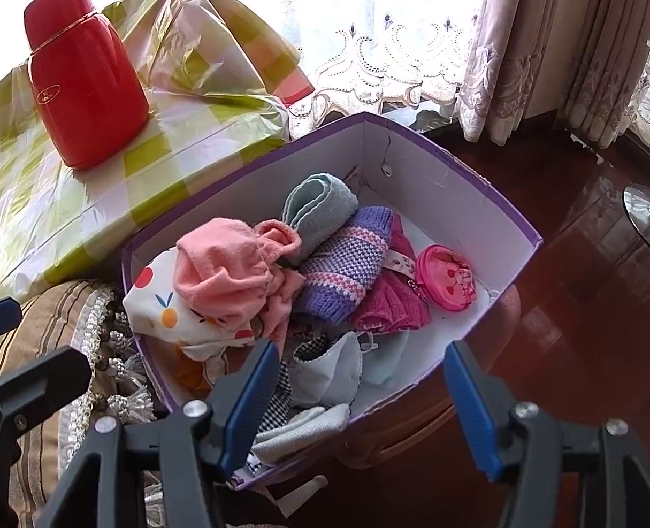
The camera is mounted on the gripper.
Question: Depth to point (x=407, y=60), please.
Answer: 93.1 cm.

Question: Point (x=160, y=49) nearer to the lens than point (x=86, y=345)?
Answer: No.

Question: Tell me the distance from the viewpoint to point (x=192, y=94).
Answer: 35.9 cm.

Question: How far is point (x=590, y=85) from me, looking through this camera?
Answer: 91.4 cm.

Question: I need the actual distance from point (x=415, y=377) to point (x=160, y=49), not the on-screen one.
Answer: 53.4 cm.

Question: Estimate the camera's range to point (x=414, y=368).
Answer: 30.4 cm.

